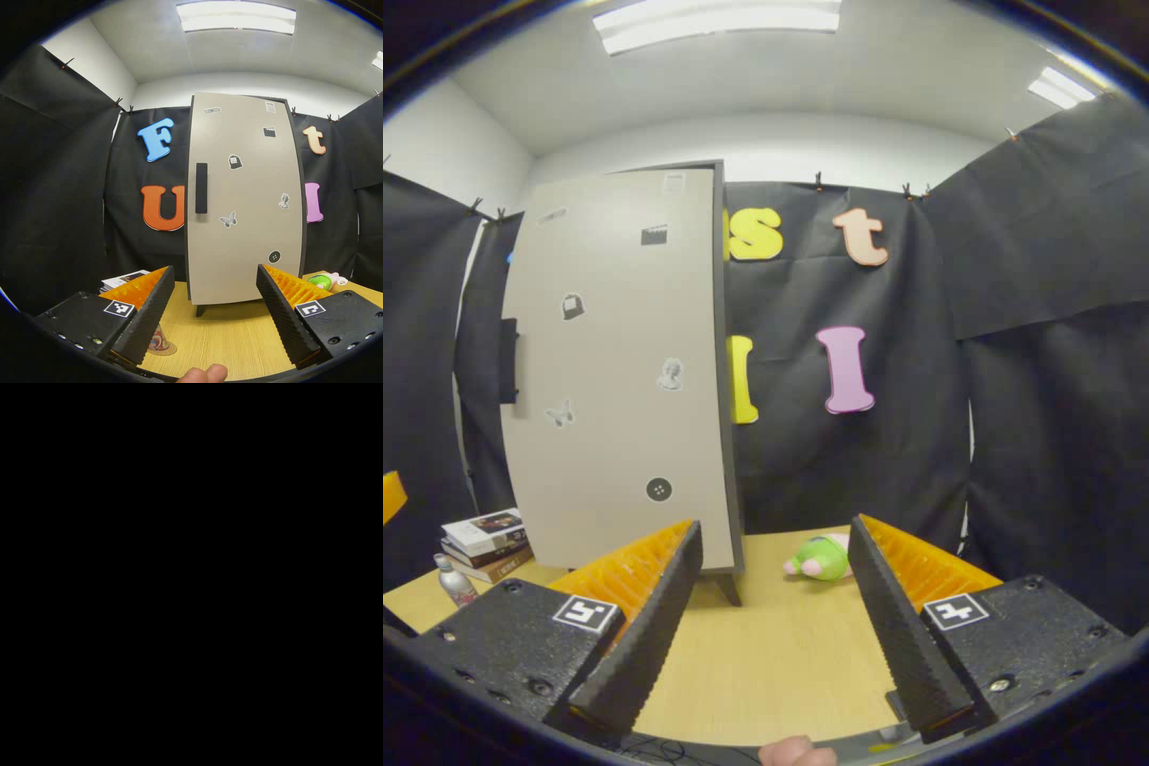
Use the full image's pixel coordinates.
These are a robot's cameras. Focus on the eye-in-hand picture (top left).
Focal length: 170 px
> How far back from the lens is the black handle at column 201, row 188 (cm)? Round it. Say it as you would aloud.
forty-two centimetres
> Measure the green plush toy at column 323, row 280 to point column 194, row 229, straight line. Measure in cm. Round it. Say it as you would aloud.
fifty-six centimetres
> Tell me if point column 300, row 120 is nearer to the camera than 180 centimetres. True or false?
true
> For point column 175, row 124 and the green plush toy at column 323, row 280, which is farther from the camera?
point column 175, row 124
> depth from camera for point column 303, row 82
Measure in cm. Round it. Say it as you would aloud.
one hundred twenty-eight centimetres
